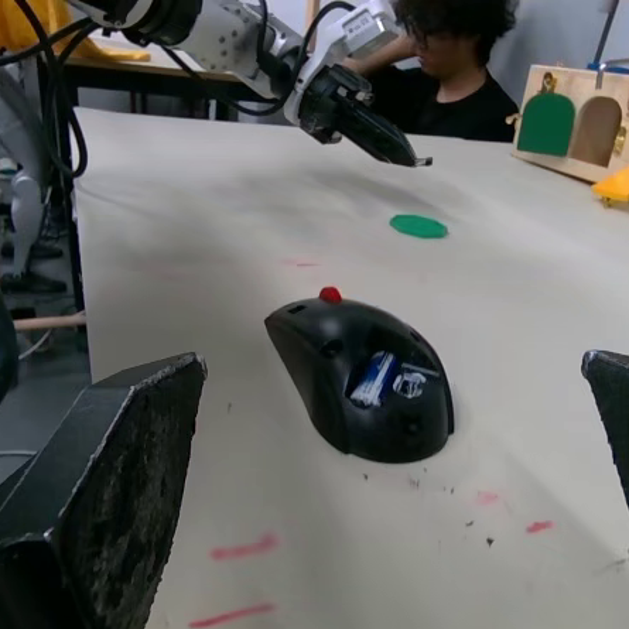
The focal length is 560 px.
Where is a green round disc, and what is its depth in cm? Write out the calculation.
Pixel: (413, 225)
Endpoints: (392, 220), (447, 233)
Size in the image = √((447 - 392)² + (233 - 220)²) = 57 px
Actual size ≈ 4.8 cm
Depth = focal length · actual size / size in the image = 560 · 4.8 / 57 = 47.2 cm
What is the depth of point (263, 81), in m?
0.473
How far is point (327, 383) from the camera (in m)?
0.223
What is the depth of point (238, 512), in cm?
17.6
